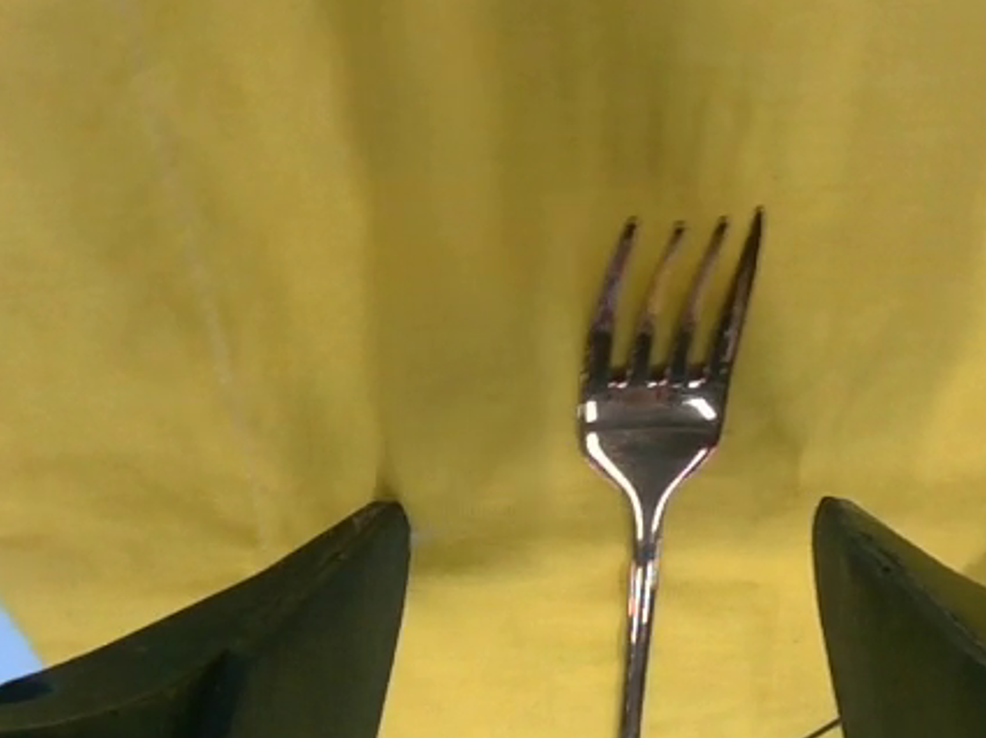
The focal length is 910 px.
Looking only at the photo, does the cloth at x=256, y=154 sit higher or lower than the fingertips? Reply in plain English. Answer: In the photo, the cloth at x=256, y=154 appears higher than the fingertips.
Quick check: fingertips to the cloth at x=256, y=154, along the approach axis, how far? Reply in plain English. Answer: About 14 millimetres.
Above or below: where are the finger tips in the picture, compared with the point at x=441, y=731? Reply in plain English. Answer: In the picture, the finger tips are above the point at x=441, y=731.
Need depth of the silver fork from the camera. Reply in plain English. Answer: I'd estimate 141 millimetres.
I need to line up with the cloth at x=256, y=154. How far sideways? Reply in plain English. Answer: Roughly 44 millimetres left for the cloth at x=256, y=154.
